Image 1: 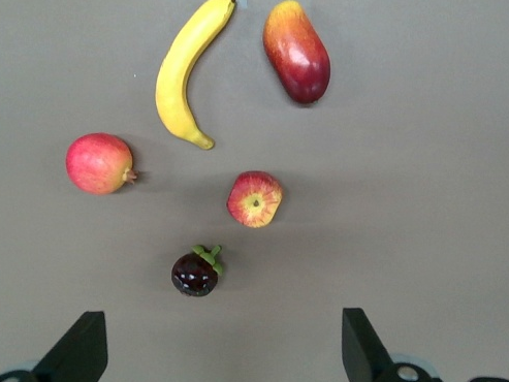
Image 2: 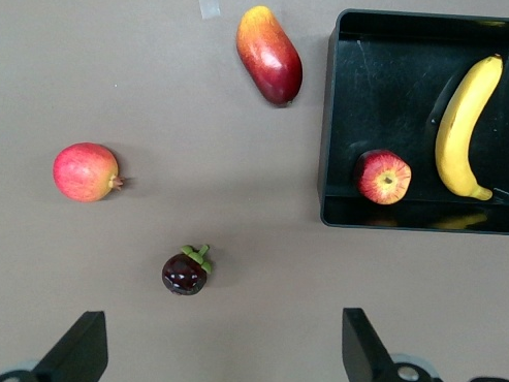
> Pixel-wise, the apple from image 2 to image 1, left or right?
left
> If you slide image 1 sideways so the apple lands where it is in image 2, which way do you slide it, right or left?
right
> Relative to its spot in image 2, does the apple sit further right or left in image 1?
left
